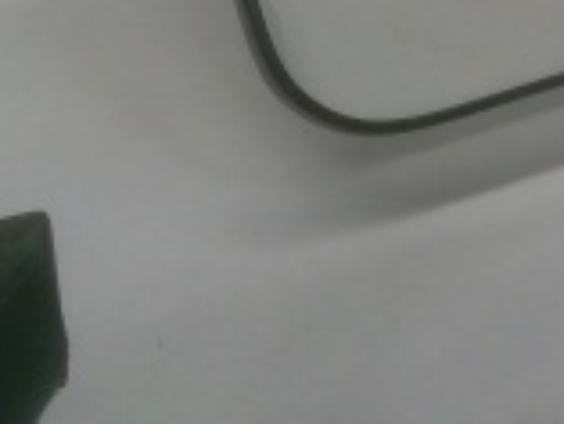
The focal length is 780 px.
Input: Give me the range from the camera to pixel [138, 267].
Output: 20.0 cm
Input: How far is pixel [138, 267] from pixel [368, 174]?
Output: 6.8 cm
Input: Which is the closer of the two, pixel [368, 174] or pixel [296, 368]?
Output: pixel [296, 368]
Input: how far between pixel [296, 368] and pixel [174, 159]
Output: 7.9 cm
